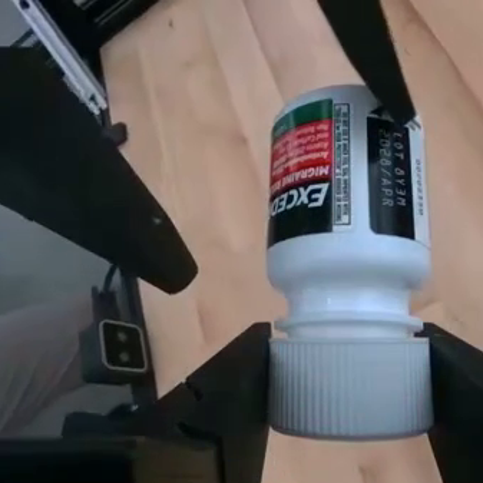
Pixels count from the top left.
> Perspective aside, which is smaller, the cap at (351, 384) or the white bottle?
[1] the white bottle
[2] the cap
2
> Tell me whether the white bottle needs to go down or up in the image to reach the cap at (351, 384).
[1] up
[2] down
2
